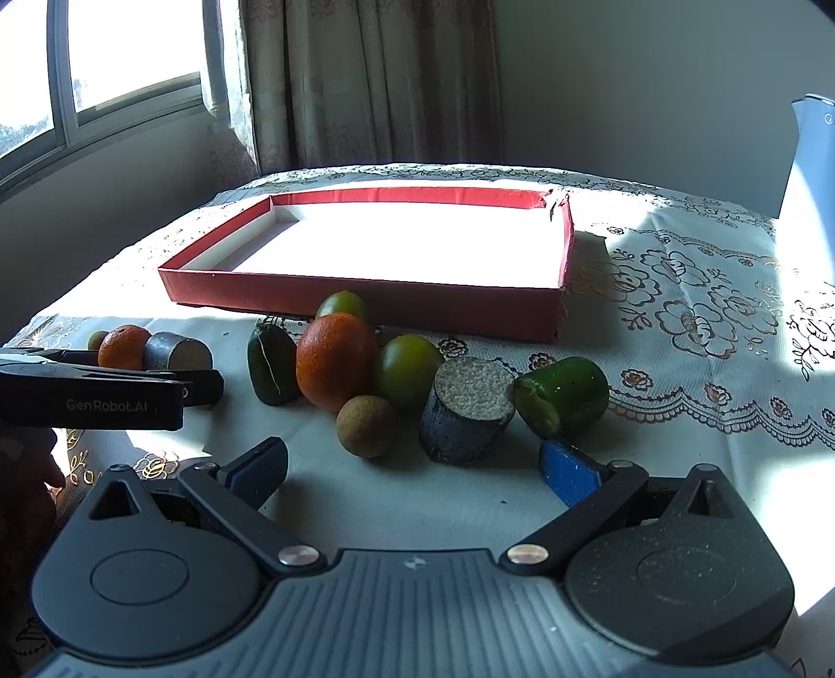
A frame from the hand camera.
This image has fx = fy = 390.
Suppose a hand passes sideways just in front of the lens, blocking the dark green fruit at (272, 370) later than the green round fruit at (407, 370). From which side, left or right, did it enter?
1. right
2. left
1
If the dark cut cylinder at (466, 411) shifted slightly right in the frame, would the horizontal distance between the dark cut cylinder at (466, 411) and the dark green fruit at (272, 370) shrink?
1. no
2. yes
1
